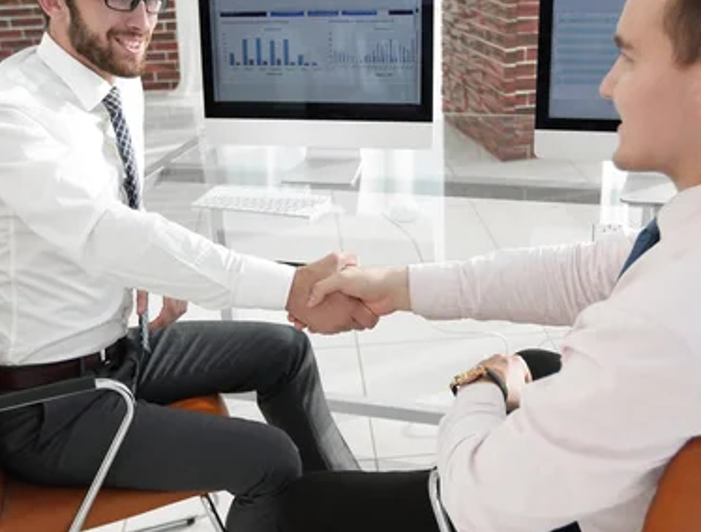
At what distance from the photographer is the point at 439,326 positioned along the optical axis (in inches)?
125

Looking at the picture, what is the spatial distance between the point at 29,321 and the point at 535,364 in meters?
0.87

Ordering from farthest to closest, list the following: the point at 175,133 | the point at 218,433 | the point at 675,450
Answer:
the point at 175,133, the point at 218,433, the point at 675,450

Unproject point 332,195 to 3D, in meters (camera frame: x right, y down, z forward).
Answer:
(-0.04, -0.18, 2.38)

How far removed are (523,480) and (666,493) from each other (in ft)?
0.54

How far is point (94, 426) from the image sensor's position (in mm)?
1547

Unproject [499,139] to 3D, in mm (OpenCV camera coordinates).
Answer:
(450, -382, 2756)

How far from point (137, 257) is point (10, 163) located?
251 millimetres

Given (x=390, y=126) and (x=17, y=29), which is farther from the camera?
(x=17, y=29)

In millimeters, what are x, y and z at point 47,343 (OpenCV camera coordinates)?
(-528, 137, 1649)

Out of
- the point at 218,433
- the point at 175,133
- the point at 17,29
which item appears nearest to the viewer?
the point at 218,433

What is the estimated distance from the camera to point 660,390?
0.82 metres

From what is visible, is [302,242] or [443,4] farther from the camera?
[443,4]

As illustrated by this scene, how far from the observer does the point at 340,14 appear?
2509 millimetres

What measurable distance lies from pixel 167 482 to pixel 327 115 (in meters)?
1.32

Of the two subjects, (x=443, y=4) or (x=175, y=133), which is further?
(x=443, y=4)

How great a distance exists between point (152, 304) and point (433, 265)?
2.09 metres

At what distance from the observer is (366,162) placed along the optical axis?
105 inches

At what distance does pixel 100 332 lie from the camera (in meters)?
1.70

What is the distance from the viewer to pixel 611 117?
2382mm

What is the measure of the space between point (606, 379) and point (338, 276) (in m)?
0.89

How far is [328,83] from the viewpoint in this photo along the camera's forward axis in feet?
8.40

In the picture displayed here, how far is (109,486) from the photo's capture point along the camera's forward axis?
1547 millimetres
